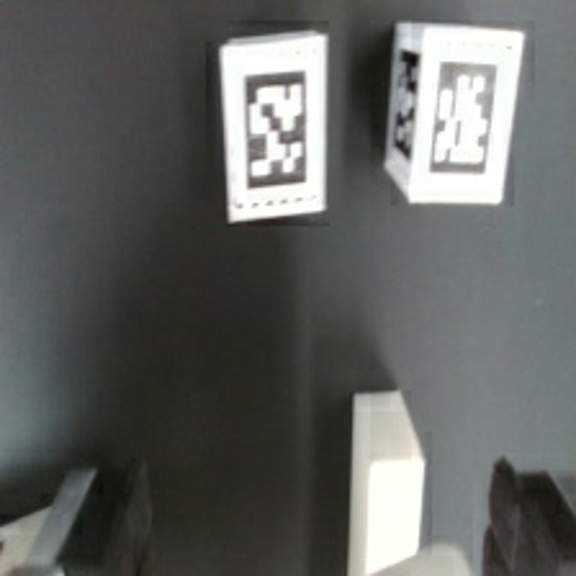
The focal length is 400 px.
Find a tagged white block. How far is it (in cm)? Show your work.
Position in the image: (273, 86)
Opposite edges: (225, 126), (325, 126)
Size in pixels = 325 - 225 = 100 px
Real size ≈ 3.2 cm
Distance = focal length × real size / size in pixels = 400 × 3.2 / 100 = 12.8 cm
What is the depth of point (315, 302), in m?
0.17
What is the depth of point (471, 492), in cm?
19.7
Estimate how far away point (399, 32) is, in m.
0.15
